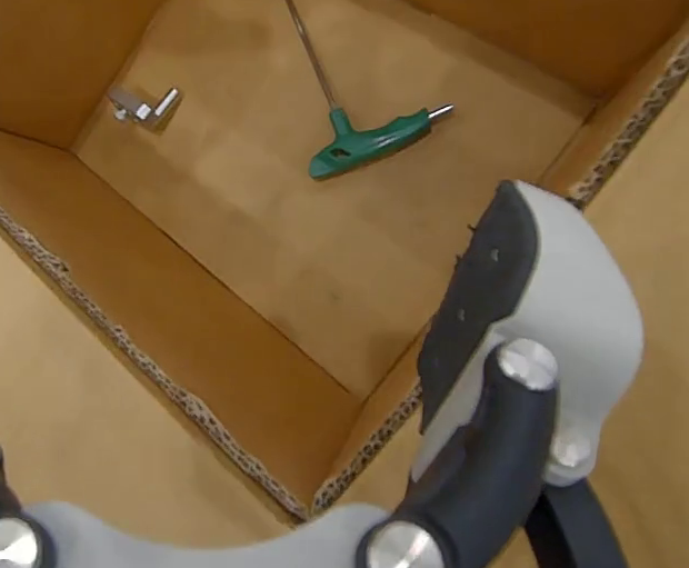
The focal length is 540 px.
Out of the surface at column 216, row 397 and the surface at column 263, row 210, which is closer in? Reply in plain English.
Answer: Looking at the surface at column 216, row 397 and the surface at column 263, row 210, the camera sits closer to the surface at column 216, row 397.
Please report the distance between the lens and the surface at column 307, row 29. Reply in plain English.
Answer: From the look of it, the surface at column 307, row 29 is 34.1 cm from the camera.
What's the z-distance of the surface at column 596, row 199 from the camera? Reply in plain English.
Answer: The picture puts the surface at column 596, row 199 at a depth of 17.4 cm.
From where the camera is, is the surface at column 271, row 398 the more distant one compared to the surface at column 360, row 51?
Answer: No.
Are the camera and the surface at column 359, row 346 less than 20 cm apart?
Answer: No.
